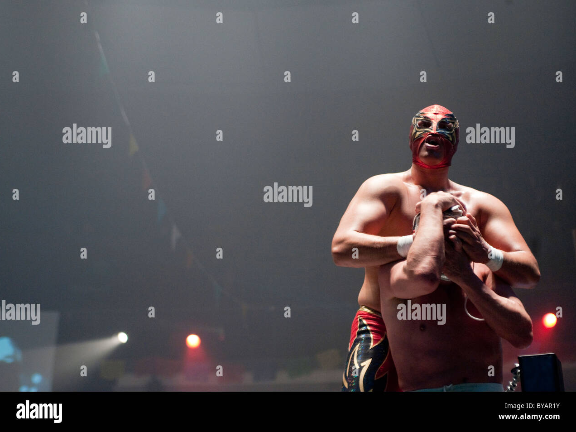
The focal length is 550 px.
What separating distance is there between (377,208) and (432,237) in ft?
1.38

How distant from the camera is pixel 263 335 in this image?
5.13 meters

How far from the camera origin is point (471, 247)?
2.54m

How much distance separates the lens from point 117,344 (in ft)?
16.8

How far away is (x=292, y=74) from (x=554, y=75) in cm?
243

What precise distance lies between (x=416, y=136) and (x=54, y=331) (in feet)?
12.9

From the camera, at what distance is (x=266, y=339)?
5.12 metres

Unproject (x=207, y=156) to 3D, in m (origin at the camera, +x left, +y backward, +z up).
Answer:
(0.79, -5.31, 0.58)

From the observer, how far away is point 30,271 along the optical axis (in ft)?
17.1

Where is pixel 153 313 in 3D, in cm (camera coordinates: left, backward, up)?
(127, -514, -91)

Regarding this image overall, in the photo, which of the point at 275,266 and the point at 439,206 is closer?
the point at 439,206

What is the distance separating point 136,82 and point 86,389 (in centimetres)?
296

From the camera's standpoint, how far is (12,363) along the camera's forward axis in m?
5.05

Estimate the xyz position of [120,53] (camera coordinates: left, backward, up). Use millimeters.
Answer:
(1643, -5355, 1598)

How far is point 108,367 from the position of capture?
5.04 metres

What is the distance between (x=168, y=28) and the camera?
5.34 m

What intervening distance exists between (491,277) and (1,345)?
4414mm

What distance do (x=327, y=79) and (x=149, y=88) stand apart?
1756 millimetres

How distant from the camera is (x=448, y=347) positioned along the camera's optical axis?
2.69 meters
